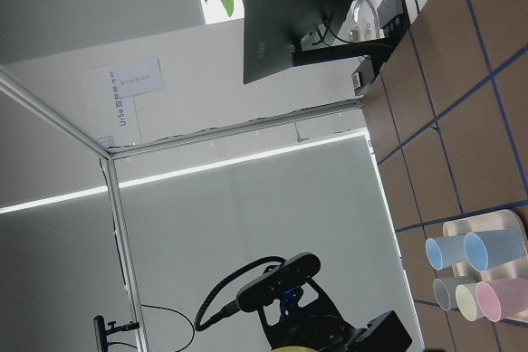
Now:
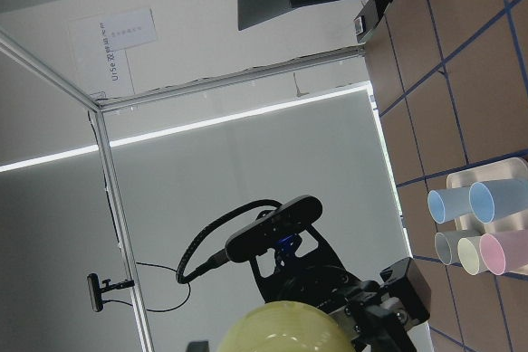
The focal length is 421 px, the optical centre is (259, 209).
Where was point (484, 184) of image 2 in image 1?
[478, 234]
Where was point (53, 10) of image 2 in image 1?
[66, 60]
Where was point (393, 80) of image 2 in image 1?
[389, 133]
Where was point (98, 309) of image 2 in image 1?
out of view
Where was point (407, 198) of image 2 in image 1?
[405, 242]
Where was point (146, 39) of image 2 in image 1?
[154, 87]
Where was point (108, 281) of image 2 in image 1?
[113, 323]
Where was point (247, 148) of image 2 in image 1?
[250, 191]
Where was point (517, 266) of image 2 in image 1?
[513, 313]
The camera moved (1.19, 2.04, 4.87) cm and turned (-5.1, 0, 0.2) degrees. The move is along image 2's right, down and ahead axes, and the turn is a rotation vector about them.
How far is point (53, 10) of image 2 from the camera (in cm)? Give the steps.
Match in image 1: (66, 60)
Lens distortion: small
Corrected for the turn = (66, 60) rotated by (5.1, 0, -0.2) degrees = (58, 17)
Parallax in y = 17 - 10 = 7 px, too small to triangulate
Estimated depth ≈ 260.5 cm
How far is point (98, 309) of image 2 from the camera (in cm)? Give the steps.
Match in image 1: out of view, so can't triangulate
Estimated depth ≈ 129.3 cm
